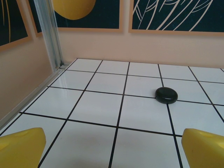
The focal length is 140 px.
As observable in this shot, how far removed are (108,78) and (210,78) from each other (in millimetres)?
297

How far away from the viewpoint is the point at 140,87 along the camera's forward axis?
0.361m

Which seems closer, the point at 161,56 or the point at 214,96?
the point at 214,96

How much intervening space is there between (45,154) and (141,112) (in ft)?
0.609

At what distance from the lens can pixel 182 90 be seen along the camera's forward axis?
0.347m

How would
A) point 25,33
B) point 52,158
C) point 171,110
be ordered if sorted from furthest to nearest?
point 25,33 → point 171,110 → point 52,158

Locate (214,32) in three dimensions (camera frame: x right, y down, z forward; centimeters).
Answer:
(30.9, -15.8, 40.9)

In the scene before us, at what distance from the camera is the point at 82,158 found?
20.4 centimetres

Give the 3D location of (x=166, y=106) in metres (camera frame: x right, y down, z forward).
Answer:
(0.120, 0.048, 0.299)

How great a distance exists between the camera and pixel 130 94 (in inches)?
13.24

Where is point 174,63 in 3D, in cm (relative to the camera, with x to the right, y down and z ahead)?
(21.9, -7.3, 48.0)

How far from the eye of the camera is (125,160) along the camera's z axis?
0.664 ft

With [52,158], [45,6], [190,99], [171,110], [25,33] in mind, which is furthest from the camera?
[45,6]

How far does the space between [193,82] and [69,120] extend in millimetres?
339

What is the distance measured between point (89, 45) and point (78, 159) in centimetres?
39.0

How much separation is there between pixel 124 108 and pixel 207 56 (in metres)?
0.358

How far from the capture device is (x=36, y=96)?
1.118 ft

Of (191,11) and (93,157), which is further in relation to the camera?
(191,11)

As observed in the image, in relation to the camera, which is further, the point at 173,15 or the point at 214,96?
the point at 173,15

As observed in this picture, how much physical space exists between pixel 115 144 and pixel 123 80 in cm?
20.2

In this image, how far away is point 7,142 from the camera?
0.224ft

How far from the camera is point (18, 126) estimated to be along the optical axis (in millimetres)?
256

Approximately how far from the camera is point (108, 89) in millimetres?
356
